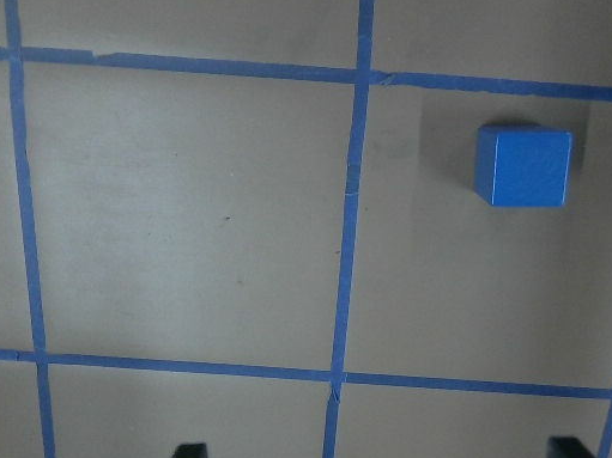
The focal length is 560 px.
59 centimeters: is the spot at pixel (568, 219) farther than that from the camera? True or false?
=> false
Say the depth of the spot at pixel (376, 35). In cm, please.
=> It's about 39.1 centimeters away.
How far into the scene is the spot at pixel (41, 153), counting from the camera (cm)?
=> Estimated at 42.6 centimeters.
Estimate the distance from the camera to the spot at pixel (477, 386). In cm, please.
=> The depth is 45.5 centimeters.
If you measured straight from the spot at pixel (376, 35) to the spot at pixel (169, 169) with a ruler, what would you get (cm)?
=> Close to 17.8 centimeters.
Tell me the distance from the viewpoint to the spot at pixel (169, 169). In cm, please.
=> 42.3 centimeters from the camera.
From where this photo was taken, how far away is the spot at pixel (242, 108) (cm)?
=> Looks like 40.9 centimeters.
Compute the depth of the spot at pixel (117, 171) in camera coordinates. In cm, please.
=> 42.6 centimeters from the camera.
